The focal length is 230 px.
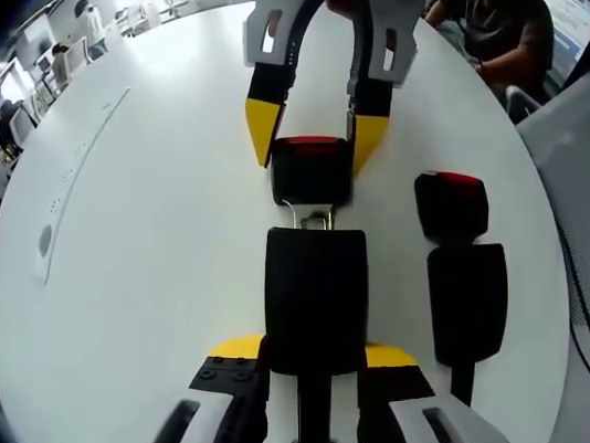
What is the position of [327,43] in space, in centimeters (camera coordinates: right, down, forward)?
(3.9, -24.2, 24.8)

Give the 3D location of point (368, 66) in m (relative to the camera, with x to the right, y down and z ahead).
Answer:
(0.041, -0.090, 0.109)

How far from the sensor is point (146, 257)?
0.14 metres

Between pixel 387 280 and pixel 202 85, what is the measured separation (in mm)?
261

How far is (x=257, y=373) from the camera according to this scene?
72mm

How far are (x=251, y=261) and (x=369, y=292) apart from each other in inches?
2.88

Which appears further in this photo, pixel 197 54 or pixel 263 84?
pixel 197 54

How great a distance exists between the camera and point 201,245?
143 millimetres

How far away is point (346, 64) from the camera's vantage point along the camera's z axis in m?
0.22

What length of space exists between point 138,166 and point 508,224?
33.5 centimetres

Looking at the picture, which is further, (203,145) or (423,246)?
(203,145)

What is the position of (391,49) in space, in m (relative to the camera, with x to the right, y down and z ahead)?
(0.054, -0.102, 0.100)

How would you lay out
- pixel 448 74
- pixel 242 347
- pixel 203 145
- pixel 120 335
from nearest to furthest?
1. pixel 242 347
2. pixel 120 335
3. pixel 203 145
4. pixel 448 74

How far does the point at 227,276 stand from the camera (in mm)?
135

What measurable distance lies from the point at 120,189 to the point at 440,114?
1.040ft

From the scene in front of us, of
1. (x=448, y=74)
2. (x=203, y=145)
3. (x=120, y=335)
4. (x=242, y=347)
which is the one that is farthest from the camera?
(x=448, y=74)

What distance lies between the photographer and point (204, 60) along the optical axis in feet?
0.80

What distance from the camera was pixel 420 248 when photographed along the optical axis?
13.8cm

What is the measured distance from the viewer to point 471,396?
0.287 ft

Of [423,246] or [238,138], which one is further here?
[238,138]

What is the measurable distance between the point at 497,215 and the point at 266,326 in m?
0.20

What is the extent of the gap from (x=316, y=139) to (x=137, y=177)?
0.507ft

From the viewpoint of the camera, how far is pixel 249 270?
0.14 metres
